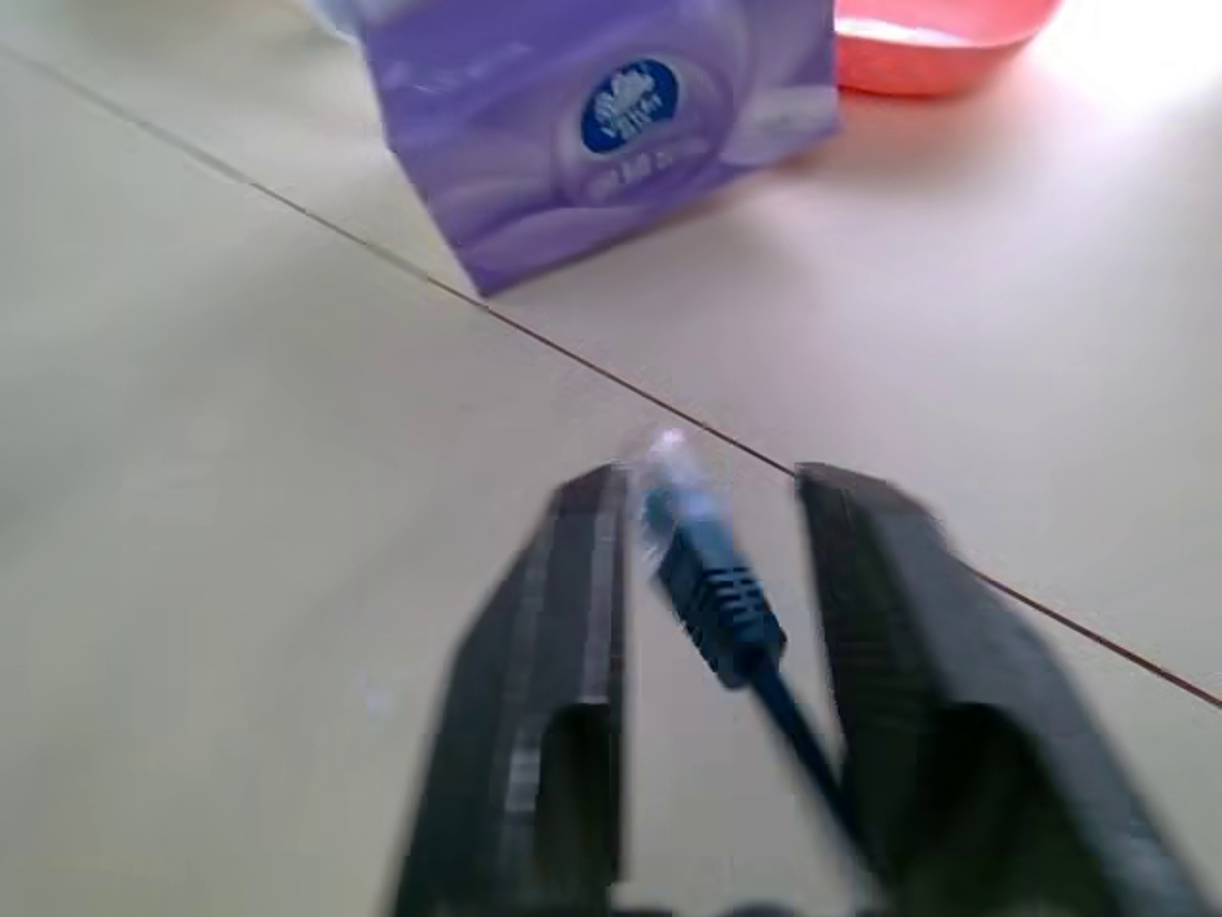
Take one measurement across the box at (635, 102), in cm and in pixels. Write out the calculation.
Actual span ~ 13.4 cm
Opposite edges: (400, 160), (832, 54)
Span in pixels = sqrt((832 - 400)**2 + (160 - 54)**2) = 445 px
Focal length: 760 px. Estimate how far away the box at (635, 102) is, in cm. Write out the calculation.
Distance from the camera = focal length * actual span / span in pixels = 760 * 13.4 / 445 = 22.9 cm
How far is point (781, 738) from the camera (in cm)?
8.1
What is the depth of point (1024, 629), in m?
0.07
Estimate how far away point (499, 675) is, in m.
0.06
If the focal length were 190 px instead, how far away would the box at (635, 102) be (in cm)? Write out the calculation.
Distance from the camera = focal length * actual span / span in pixels = 190 * 13.4 / 445 = 5.7 cm
